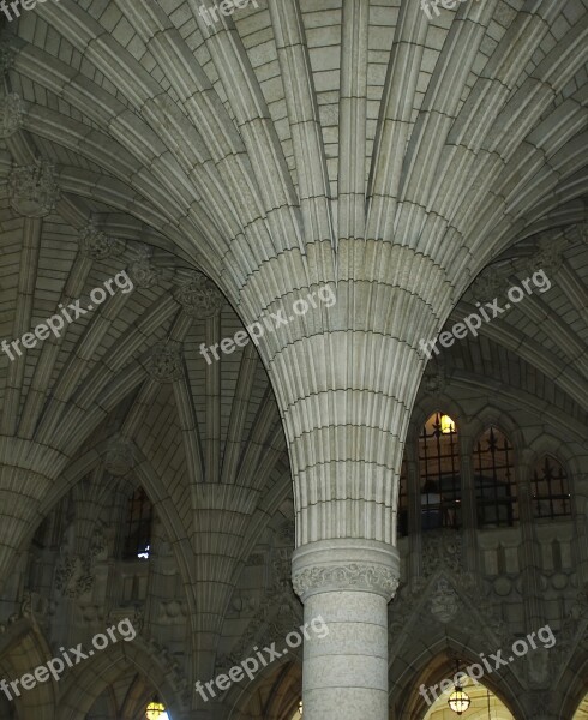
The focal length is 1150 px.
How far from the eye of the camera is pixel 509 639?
22672 mm

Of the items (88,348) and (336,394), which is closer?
(336,394)

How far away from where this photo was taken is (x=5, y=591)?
26.1m

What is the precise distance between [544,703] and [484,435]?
242 inches

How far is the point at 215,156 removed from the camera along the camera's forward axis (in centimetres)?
1563

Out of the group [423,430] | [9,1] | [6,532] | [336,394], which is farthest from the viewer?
[423,430]

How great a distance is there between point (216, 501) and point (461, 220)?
10.6 m

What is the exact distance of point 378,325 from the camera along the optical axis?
14180 millimetres

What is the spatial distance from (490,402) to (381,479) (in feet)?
40.8

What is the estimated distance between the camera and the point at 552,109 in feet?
53.7

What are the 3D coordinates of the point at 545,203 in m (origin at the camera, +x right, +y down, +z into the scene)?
(3.82, -2.38, 17.45)

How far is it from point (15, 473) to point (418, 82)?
1122cm

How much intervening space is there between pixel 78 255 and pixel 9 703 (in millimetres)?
11731

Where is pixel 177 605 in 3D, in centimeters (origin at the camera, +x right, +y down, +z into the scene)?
(-265, 557, 2606)

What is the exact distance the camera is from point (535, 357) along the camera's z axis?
22.2 metres

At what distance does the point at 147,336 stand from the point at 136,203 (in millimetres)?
4562

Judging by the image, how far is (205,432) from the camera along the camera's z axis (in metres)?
24.4

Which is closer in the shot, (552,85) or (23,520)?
(552,85)

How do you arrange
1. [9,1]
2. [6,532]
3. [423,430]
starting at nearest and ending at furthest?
1. [9,1]
2. [6,532]
3. [423,430]

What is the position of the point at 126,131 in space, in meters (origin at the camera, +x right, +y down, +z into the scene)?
(-2.45, -3.35, 16.83)

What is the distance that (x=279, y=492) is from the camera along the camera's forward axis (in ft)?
85.6

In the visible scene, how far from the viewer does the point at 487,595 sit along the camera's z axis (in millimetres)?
23359

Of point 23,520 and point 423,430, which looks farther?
point 423,430
